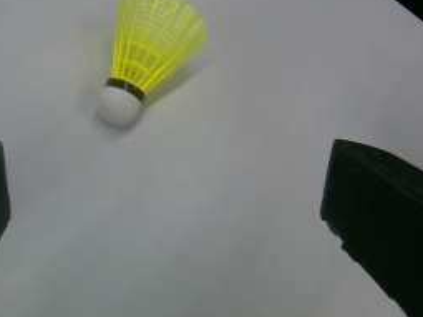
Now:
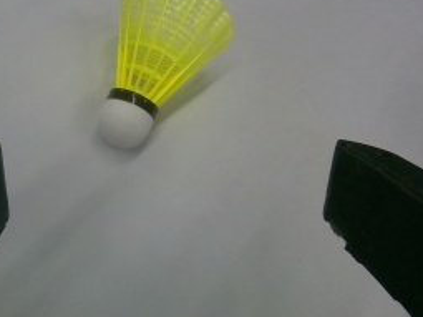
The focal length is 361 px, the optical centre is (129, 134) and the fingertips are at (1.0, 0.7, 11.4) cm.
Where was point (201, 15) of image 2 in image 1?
[180, 22]
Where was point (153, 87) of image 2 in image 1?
[141, 78]
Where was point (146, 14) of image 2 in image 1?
[137, 19]
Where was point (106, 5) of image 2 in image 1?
[105, 9]
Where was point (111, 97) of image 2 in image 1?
[108, 85]
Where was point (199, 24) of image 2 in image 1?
[178, 28]
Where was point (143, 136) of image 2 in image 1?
[133, 117]
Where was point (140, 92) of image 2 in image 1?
[131, 81]
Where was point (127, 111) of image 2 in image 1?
[121, 96]
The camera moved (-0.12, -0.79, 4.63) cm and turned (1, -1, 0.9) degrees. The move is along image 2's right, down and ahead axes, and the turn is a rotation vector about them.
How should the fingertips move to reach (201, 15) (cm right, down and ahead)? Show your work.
In image 1: (180, 22)
Lens distortion: small
Without the rotation = (180, 22) rotated by (-1, 1, -0.9) degrees = (184, 28)
Parallax in x = 184 - 201 = -17 px
Pixels from centre = 184 - 129 = 55 px
Depth = (focal length * move right - pixels from centre * move ahead) / parallax = (361 * (-0.12) - 55 * 4.63) / (-17) = (-43.32 - 254.65) / (-17) = -297.97 / (-17) = 17.5 cm
Right of the camera = (x - centre x) * depth / focal length = (201 - 129) * 17.5 / 361 = 3.5 cm
Down from the camera = (y - centre y) * depth / focal length = (15 - 134) * 17.5 / 361 = -5.8 cm
From the fingertips = (right, down, depth) - fingertips = (3.5, -5.8, 17.5) - (1.0, 0.7, 11.4) = (2.5, -6.5, 6.1) cm
Between the fingers? no
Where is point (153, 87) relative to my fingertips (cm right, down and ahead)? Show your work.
In image 1: (141, 78)
Lens distortion: small
Without the rotation = (141, 78) rotated by (-1, 1, -0.9) degrees = (146, 84)
Parallax in x = 146 - 153 = -7 px, too small to triangulate
Depth by eye: about 17.4 cm
Right of the camera = (x - centre x) * depth / focal length = (153 - 129) * 17.4 / 361 = 1.2 cm
Down from the camera = (y - centre y) * depth / focal length = (87 - 134) * 17.4 / 361 = -2.3 cm
From the fingertips = (right, down, depth) - fingertips = (1.2, -2.3, 17.4) - (1.0, 0.7, 11.4) = (0.2, -3.0, 6.0) cm
Between the fingers? no
